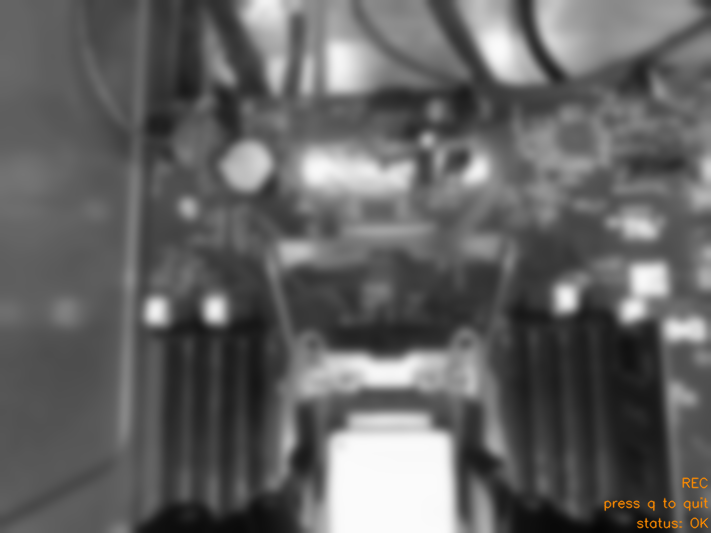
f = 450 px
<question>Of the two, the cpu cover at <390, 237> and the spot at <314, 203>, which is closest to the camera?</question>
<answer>I'd say the cpu cover at <390, 237>.</answer>
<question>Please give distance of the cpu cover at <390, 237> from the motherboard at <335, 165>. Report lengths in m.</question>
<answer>About 0.075 metres apart.</answer>
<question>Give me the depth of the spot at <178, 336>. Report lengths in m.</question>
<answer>The camera is 0.155 metres from the spot at <178, 336>.</answer>
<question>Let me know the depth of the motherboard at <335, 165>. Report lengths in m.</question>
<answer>It's 0.171 metres away.</answer>
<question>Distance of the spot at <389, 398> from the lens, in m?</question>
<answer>That's 0.155 metres.</answer>
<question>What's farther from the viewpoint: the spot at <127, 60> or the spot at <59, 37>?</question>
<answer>The spot at <127, 60> lies farther out.</answer>
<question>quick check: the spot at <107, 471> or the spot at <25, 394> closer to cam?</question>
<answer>Going with the spot at <25, 394>.</answer>
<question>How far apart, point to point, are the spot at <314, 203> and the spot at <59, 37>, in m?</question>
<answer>They're about 0.092 metres apart.</answer>
